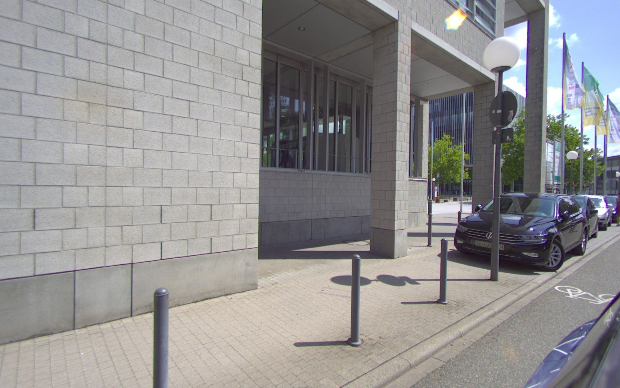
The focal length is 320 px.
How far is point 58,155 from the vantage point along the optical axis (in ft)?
9.95

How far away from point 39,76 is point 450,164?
54273mm

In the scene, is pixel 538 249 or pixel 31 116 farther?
pixel 538 249

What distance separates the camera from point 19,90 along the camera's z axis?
285 centimetres

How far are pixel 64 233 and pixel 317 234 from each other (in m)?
6.31

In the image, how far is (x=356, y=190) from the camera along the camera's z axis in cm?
981

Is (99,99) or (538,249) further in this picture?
(538,249)

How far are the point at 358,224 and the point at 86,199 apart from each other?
7.69 m

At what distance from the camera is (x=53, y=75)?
9.82 feet

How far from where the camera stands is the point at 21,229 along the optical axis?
9.44 feet

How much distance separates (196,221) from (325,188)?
5.39 m

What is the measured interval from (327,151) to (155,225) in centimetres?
601

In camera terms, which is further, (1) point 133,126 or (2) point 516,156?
(2) point 516,156

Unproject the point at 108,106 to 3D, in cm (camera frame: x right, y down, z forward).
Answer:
(-203, -82, 329)

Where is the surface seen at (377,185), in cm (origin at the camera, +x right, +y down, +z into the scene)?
(157, -11, 701)

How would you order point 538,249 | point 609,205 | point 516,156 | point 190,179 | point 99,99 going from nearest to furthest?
point 99,99
point 190,179
point 538,249
point 609,205
point 516,156

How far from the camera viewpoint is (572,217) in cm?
667

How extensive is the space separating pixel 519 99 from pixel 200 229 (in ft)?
17.2

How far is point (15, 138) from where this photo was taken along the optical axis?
9.31 feet

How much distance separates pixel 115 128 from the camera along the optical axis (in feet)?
11.0

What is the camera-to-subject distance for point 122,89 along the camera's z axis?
3.36 m

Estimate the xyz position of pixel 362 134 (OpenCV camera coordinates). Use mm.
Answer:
(1773, -1665, 10014)

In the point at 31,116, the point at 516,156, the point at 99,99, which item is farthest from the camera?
the point at 516,156
